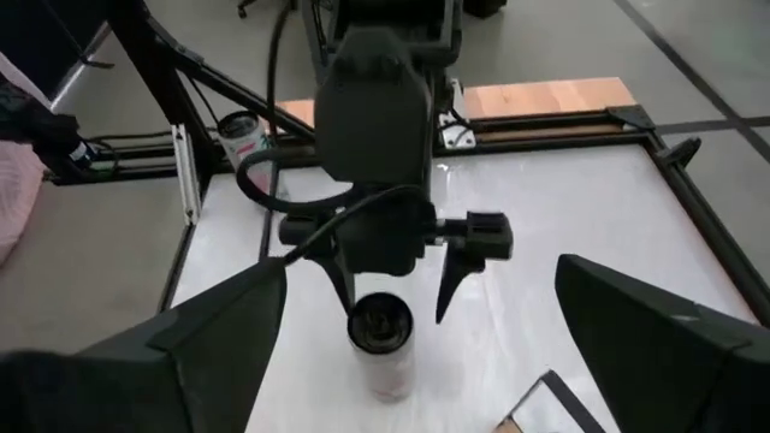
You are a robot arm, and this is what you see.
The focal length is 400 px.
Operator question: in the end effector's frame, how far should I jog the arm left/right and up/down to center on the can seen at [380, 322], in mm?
Move the gripper 12 mm left and 141 mm down.
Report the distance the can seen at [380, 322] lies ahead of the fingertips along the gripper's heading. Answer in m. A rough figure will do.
Approximately 0.18 m.
